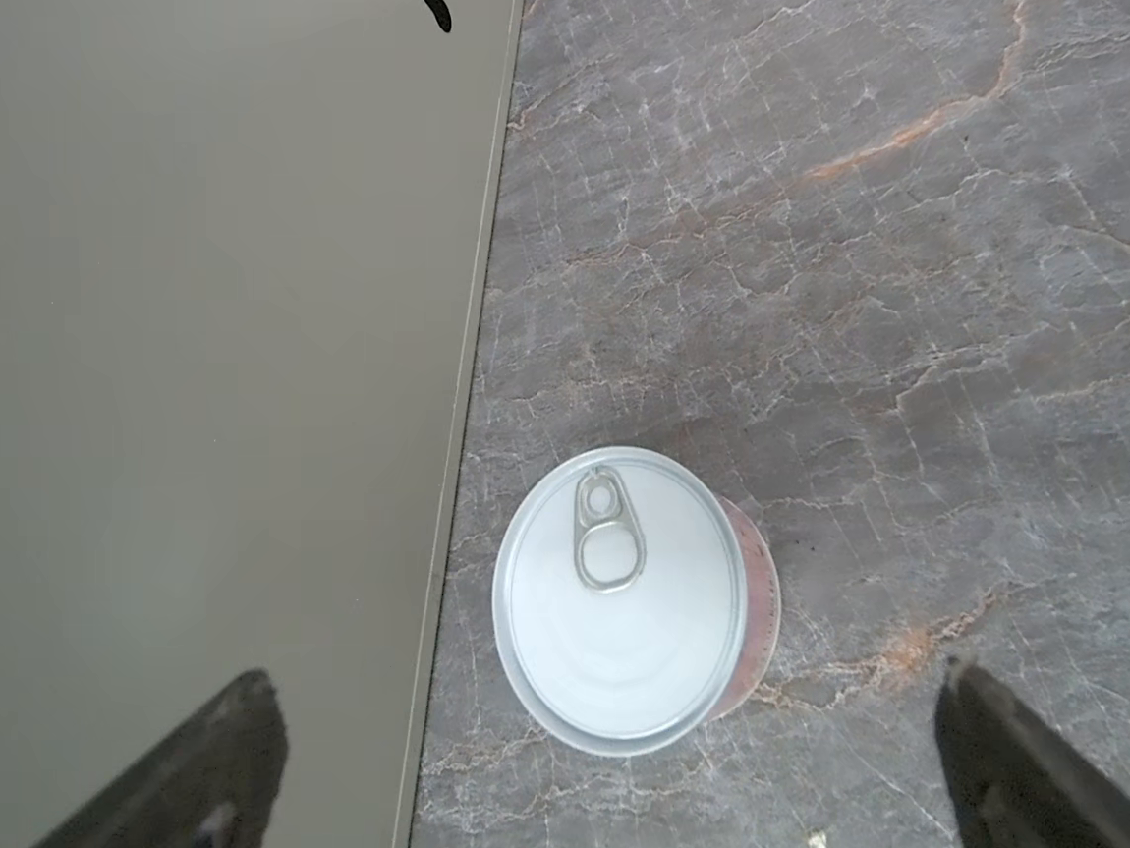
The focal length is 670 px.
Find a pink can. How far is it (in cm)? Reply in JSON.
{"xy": [621, 601], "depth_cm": 18.6}
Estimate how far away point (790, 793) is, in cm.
20.6
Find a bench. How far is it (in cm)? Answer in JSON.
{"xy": [49, 277], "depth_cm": 15.1}
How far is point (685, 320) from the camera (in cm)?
27.5
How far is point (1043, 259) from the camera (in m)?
0.232
